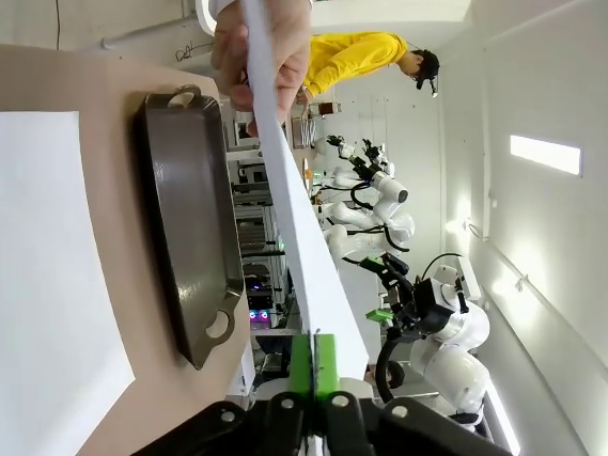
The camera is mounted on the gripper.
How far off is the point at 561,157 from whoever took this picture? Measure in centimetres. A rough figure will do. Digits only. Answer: 236
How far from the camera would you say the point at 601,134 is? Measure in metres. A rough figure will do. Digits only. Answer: 1.87
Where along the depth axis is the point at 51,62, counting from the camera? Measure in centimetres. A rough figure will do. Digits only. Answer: 28
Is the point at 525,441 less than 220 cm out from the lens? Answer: No.
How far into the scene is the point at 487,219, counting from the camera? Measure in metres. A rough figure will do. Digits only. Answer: 3.79
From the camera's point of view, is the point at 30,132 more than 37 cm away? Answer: No.
